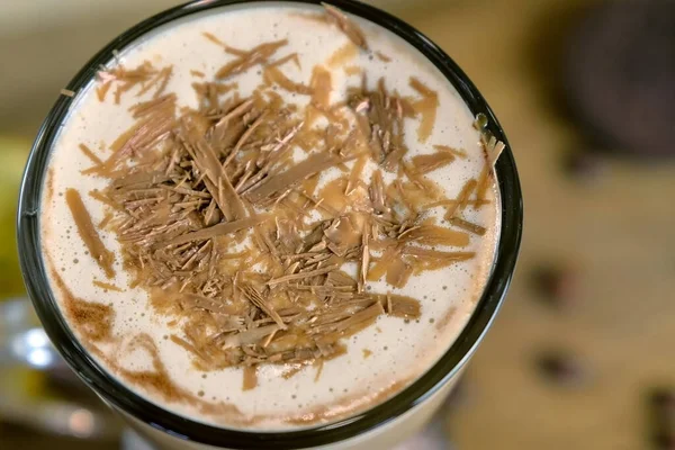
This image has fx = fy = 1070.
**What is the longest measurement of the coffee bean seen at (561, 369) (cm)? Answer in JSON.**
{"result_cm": 1.1}

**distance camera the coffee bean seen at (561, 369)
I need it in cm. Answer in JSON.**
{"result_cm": 21.5}

